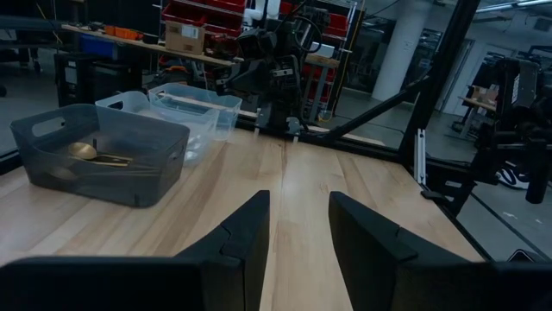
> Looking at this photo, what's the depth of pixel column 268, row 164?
59.6 centimeters.
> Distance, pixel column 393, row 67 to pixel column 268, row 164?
514.9 centimeters.
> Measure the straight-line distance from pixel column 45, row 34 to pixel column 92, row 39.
99.8 centimeters.
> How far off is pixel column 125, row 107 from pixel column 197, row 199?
29.3 centimeters.
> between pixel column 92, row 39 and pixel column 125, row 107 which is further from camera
Pixel column 92, row 39.
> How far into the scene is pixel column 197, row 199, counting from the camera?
42.5 centimeters.
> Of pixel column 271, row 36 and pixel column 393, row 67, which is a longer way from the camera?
Pixel column 393, row 67.
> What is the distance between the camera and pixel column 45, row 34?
321.1 centimeters.
